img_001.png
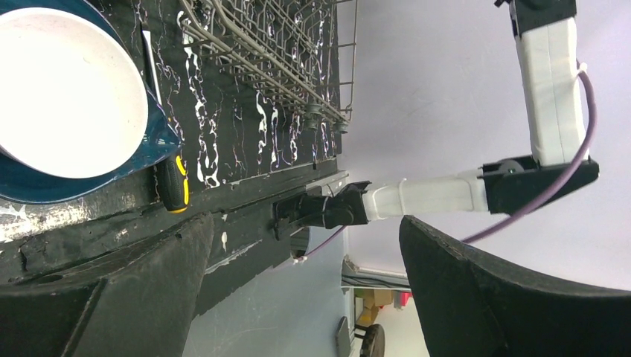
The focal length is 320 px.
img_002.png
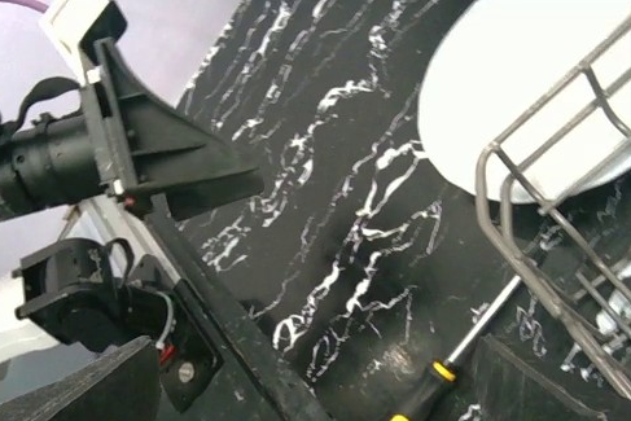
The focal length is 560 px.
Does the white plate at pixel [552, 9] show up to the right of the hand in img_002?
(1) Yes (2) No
1
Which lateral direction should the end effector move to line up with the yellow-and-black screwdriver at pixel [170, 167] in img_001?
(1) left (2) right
1
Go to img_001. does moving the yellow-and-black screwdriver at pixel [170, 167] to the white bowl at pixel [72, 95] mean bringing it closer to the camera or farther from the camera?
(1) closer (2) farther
1
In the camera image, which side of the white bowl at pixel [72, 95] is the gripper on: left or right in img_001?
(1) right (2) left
1
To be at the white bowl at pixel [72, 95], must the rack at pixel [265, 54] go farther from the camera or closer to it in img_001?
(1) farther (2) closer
2
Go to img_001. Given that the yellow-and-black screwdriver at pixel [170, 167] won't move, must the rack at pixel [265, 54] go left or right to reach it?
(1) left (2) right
1
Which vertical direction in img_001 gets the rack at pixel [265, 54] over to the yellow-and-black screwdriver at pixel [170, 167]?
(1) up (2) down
2
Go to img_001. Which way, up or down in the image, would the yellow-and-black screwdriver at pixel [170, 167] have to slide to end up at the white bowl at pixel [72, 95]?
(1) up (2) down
1
